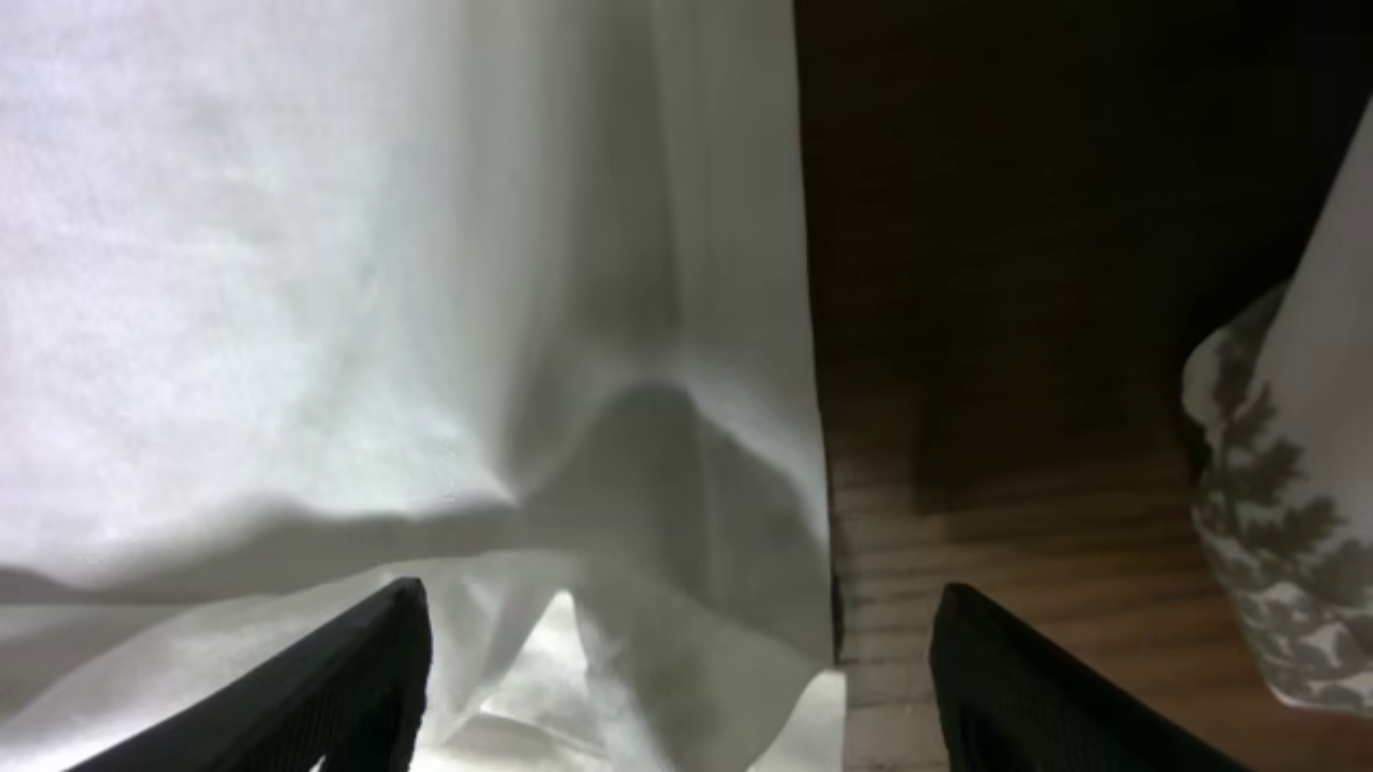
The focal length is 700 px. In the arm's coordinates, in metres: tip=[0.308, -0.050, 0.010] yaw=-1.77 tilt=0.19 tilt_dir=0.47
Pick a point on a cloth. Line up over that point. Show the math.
Cloth: at (408, 314)
Going straight down, the gripper lands at: (695, 554)
Gap right in the image ≈ -0.047 m
Gap up in the image ≈ 0.040 m
Image right, in the arm's axes = (cos(yaw), sin(yaw)) = (cos(-1.77), sin(-1.77)) = (-0.198, -0.980)
Image up, in the arm's axes = (-sin(yaw), cos(yaw)) = (0.980, -0.198)
Move = gap right × image right + gap up × image up = -0.047 × (-0.198, -0.980) + 0.040 × (0.980, -0.198) = (0.049, 0.038) m
Target = tip + move = (0.308, -0.050) + (0.049, 0.038) = (0.357, -0.012) m
Distance to move = √(0.049² + 0.038²) = 0.062 m
Lined up before the move (within 0.02 m)? 0.062 ≥ 0.02, so no
